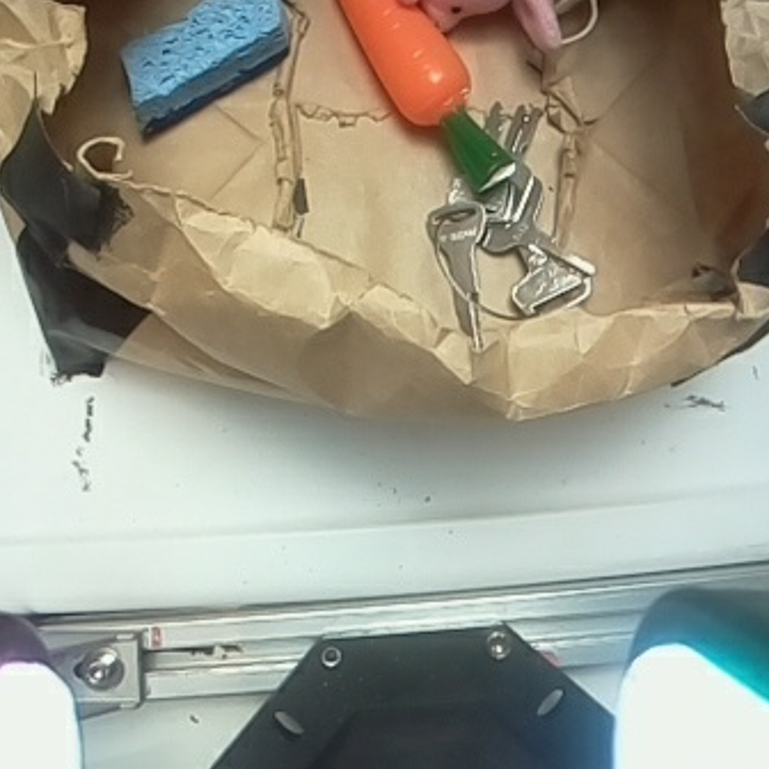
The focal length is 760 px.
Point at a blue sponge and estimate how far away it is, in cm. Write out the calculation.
Position in the image: (209, 46)
Edge pixels: (130, 96), (286, 4)
Apparent size = √((286 - 130)² + (96 - 4)²) = 181 px
Actual size ≈ 7.0 cm
Distance from the camera = focal length · actual size / apparent size = 760 · 7.0 / 181 = 29.4 cm
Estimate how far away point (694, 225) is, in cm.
29.1
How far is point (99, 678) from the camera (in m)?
0.285
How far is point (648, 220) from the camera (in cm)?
29.4
